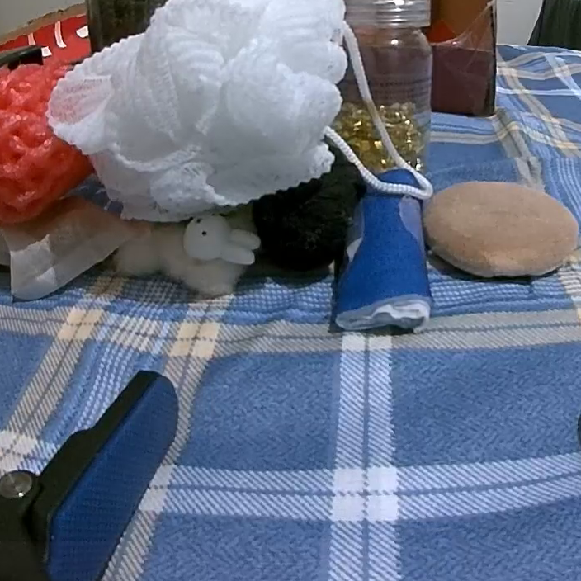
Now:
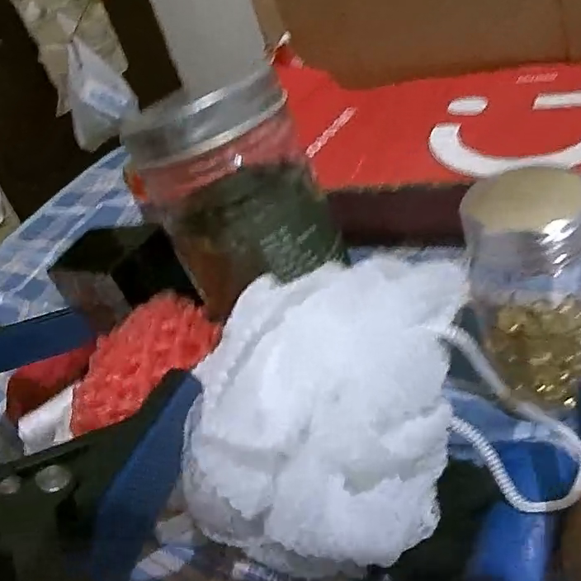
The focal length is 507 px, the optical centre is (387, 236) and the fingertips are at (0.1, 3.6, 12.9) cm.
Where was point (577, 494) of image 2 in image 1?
[430, 196]
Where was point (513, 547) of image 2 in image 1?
[389, 213]
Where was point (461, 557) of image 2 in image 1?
[345, 226]
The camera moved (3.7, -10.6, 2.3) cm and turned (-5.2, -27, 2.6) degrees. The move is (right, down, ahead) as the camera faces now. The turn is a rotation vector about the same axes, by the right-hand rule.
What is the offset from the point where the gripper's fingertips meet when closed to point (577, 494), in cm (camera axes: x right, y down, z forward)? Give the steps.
In image 1: (430, 196)
Lens distortion: too large to triangulate
Depth ≈ 12.6 cm
Right of the camera ≈ 5.5 cm
Down from the camera ≈ 7.5 cm
From the fingertips = (right, down, depth) − fingertips = (5.5, 7.5, 12.6) − (0.1, 3.6, 12.9) = (5.4, 3.9, -0.3) cm
Between the fingers? no
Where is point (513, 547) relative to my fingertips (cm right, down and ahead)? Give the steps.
In image 1: (389, 213)
Lens distortion: too large to triangulate
Depth ≈ 11.5 cm
Right of the camera ≈ 3.4 cm
Down from the camera ≈ 8.4 cm
From the fingertips = (right, down, depth) − fingertips = (3.4, 8.4, 11.5) − (0.1, 3.6, 12.9) = (3.3, 4.8, -1.4) cm
Between the fingers? no
